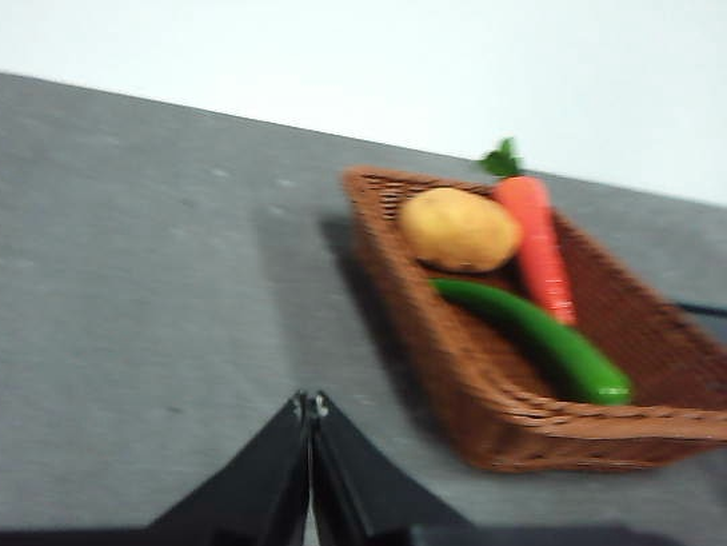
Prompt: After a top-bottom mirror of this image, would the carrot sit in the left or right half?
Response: Right.

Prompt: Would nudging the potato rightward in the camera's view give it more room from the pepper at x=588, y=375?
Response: No.

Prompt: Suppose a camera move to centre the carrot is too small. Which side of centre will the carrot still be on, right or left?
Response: Right.

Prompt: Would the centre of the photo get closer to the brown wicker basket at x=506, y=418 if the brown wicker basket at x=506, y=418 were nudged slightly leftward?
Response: Yes.

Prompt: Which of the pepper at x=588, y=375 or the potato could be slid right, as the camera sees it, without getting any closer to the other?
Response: The pepper.

